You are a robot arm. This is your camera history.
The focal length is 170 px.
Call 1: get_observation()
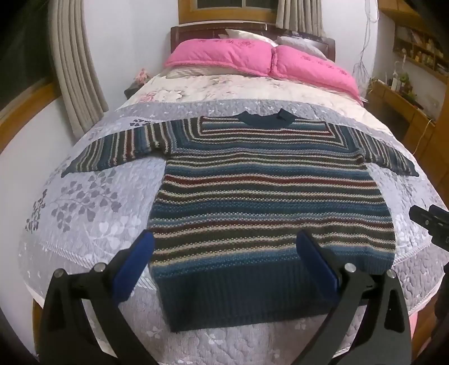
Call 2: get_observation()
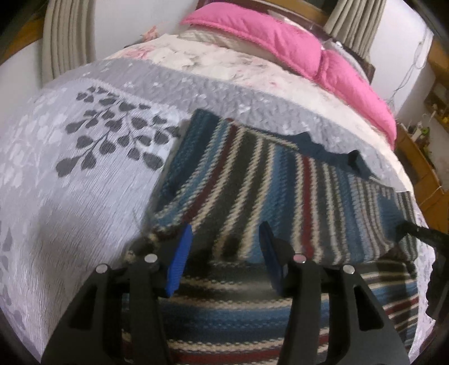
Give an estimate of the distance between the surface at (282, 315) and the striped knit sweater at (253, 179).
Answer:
~139 mm.
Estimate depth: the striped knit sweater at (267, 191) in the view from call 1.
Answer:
~329 mm.
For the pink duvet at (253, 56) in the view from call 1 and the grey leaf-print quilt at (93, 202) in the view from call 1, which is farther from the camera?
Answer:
The pink duvet.
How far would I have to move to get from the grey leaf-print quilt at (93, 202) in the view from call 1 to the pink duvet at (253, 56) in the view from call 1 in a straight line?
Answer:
~1086 mm.
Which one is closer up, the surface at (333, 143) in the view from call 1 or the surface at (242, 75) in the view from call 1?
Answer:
The surface at (333, 143) in the view from call 1.
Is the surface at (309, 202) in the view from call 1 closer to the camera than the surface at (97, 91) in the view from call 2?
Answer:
No.
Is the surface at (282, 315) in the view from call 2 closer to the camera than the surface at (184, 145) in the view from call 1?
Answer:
Yes.
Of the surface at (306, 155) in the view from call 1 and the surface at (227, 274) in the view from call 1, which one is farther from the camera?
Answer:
The surface at (306, 155) in the view from call 1.
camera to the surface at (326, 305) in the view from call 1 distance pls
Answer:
~185 mm.
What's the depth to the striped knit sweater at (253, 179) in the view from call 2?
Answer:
~184 mm.
